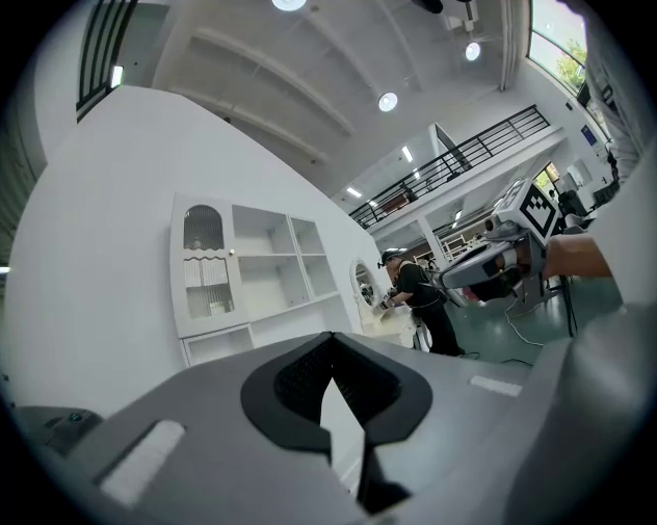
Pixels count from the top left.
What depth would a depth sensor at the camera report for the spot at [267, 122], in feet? It's about 10.3 ft away.
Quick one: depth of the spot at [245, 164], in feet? Close to 4.0 ft.
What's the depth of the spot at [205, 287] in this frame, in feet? Maybe 1.8 ft.
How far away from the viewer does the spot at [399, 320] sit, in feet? Estimated at 5.0 ft.
